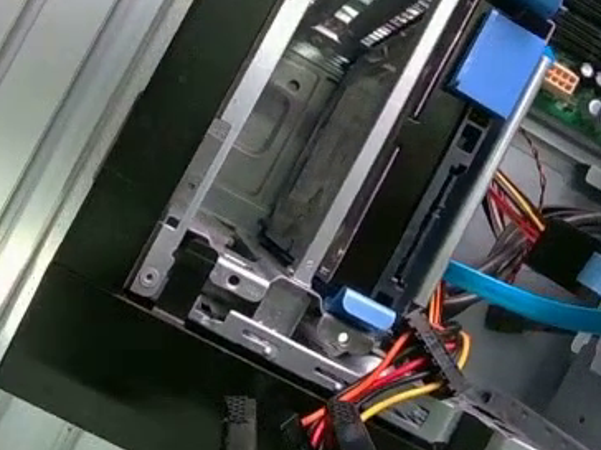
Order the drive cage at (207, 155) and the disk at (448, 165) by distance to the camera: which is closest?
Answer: drive cage
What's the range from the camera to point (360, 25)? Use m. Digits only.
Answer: 0.299
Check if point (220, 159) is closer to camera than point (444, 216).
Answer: Yes.
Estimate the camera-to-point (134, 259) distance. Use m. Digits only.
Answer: 0.164
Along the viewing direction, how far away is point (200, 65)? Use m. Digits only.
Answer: 0.163
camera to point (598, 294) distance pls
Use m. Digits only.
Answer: 0.163
